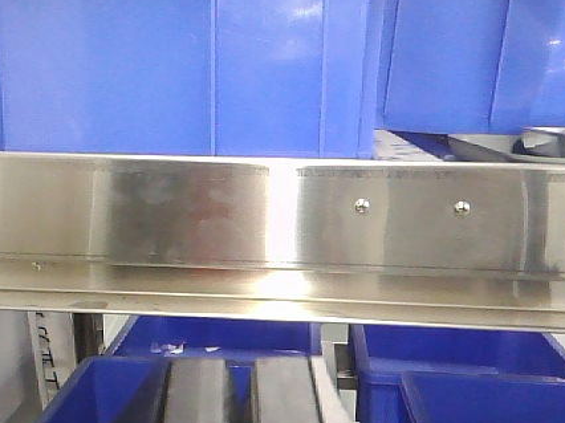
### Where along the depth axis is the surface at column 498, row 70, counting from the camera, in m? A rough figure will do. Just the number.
0.65

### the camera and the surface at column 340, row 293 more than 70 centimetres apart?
No.

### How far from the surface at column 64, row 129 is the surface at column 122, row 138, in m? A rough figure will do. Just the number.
0.04

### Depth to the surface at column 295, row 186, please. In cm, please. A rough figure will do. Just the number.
38

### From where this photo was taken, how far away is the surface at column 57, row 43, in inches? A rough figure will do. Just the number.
16

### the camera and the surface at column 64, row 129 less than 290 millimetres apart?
No.

